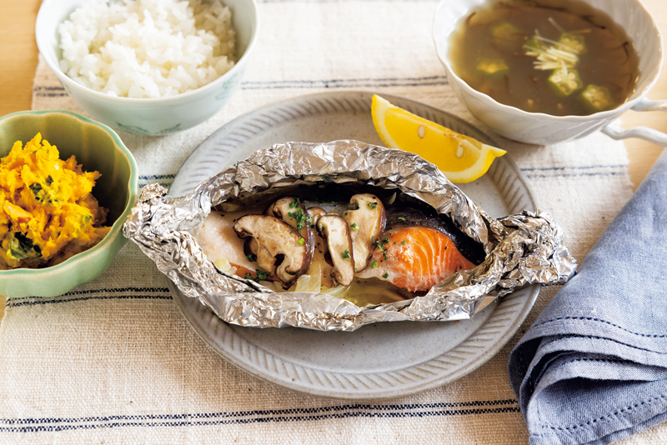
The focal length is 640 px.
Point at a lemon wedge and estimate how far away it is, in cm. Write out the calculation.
Position in the image: (433, 142)
Edge pixels: (371, 111), (488, 169)
Size in the image = √((488 − 371)² + (169 − 111)²) = 131 px
Actual size ≈ 8.3 cm
Depth = focal length × actual size / size in the image = 640 × 8.3 / 131 = 40.5 cm
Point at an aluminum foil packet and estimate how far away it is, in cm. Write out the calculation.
Position in the image: (363, 167)
Edge pixels: (123, 227), (567, 251)
Size in the image = √((567 − 123)² + (251 − 227)²) = 445 px
Actual size ≈ 24.8 cm
Depth = focal length × actual size / size in the image = 640 × 24.8 / 445 = 35.7 cm
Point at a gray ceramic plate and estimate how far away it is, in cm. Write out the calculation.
Position in the image: (377, 342)
Edge pixels: (259, 109), (427, 387)
Size in the image = √((427 − 259)² + (387 − 109)²) = 325 px
Actual size ≈ 18.0 cm
Depth = focal length × actual size / size in the image = 640 × 18.0 / 325 = 35.4 cm
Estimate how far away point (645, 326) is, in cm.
35.8
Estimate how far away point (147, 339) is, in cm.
36.1
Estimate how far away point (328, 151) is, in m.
0.368
